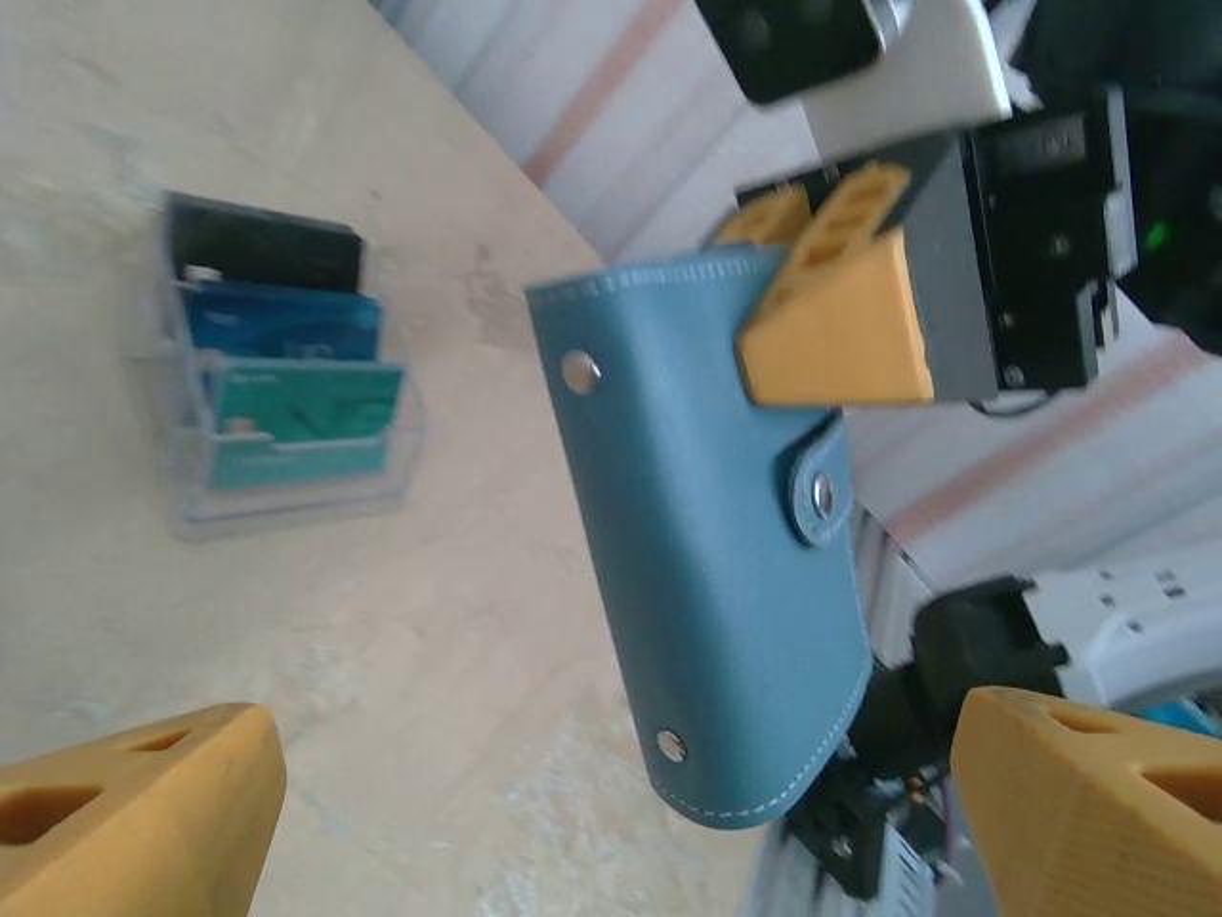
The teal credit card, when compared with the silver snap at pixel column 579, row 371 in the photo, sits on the left.
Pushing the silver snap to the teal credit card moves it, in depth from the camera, farther
